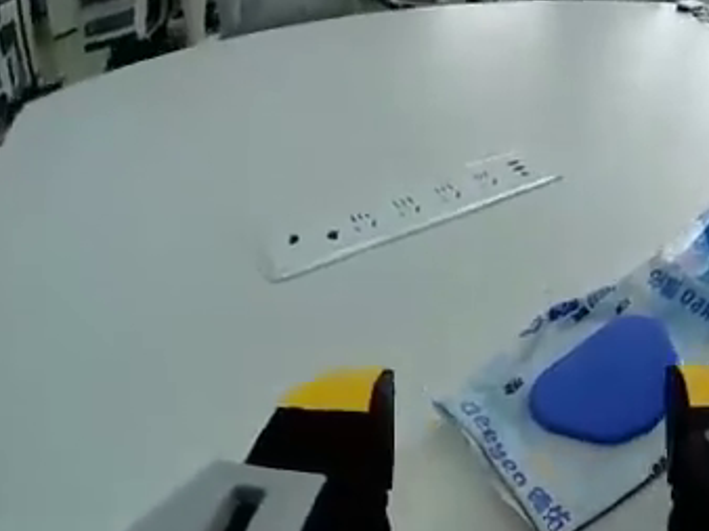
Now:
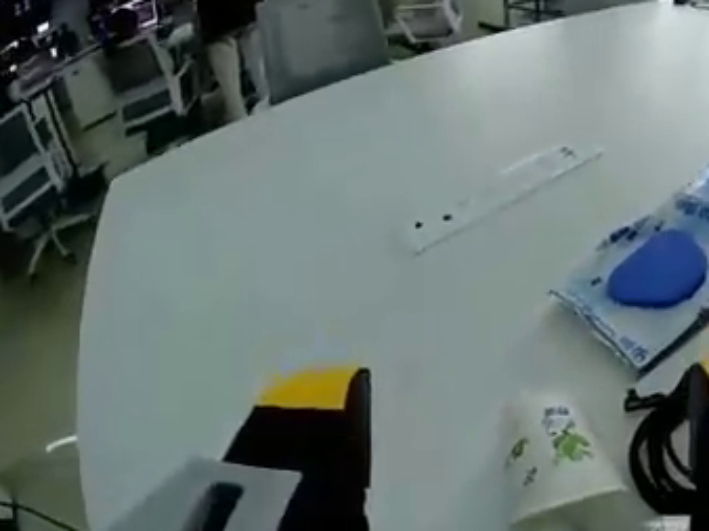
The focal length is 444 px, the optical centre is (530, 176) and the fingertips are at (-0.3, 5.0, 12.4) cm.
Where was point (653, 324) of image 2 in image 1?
[586, 470]
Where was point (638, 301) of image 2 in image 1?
[571, 430]
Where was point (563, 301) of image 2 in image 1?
[452, 422]
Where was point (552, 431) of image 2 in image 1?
out of view
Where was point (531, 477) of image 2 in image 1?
out of view
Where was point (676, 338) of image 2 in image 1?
[615, 500]
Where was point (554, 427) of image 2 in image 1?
out of view
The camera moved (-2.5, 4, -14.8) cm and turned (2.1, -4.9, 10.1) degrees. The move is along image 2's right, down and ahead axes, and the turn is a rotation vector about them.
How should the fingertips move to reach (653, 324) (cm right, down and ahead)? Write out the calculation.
In image 1: (586, 470)
Lens distortion: too large to triangulate
Depth by eye ~ 34.7 cm
Right of the camera ~ 10.3 cm
Down from the camera ~ 12.4 cm
Offset = (right, down, depth) - fingertips = (10.3, 12.4, 34.7) - (-0.3, 5.0, 12.4) = (10.6, 7.4, 22.3) cm
If I closed now, would that point be between the fingertips? no
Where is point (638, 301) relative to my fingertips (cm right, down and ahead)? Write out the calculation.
In image 1: (571, 430)
Lens distortion: too large to triangulate
Depth by eye ~ 36.4 cm
Right of the camera ~ 9.4 cm
Down from the camera ~ 10.7 cm
Offset = (right, down, depth) - fingertips = (9.4, 10.7, 36.4) - (-0.3, 5.0, 12.4) = (9.7, 5.7, 24.0) cm
If I closed now, would that point be between the fingertips? no
